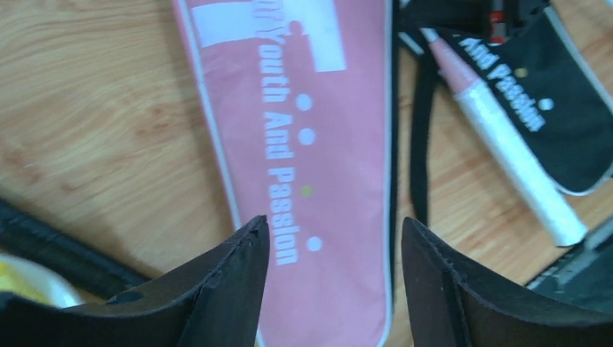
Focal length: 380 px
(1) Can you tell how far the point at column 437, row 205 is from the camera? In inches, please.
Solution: 13.0in.
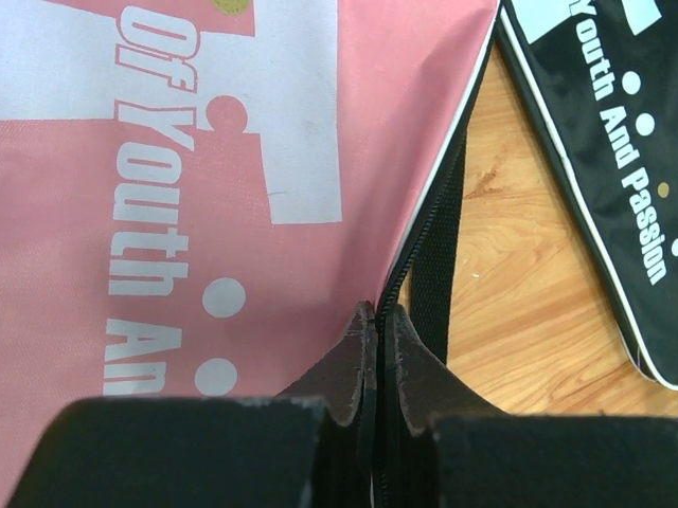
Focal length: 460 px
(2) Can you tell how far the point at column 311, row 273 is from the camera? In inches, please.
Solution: 6.5in.
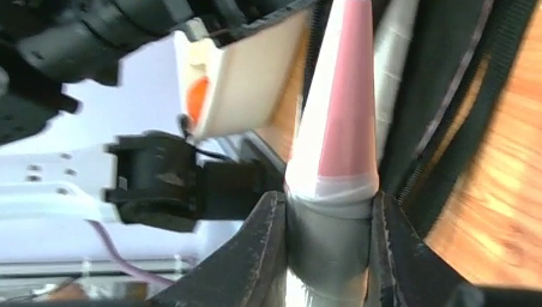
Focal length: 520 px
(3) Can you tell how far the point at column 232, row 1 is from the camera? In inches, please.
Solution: 9.6in.
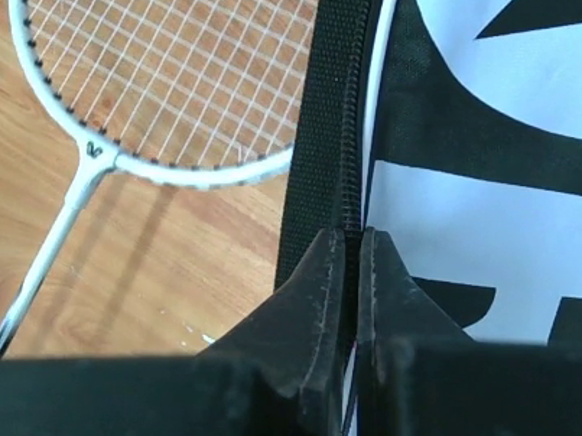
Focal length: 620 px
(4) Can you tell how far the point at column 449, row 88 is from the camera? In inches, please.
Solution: 6.7in.
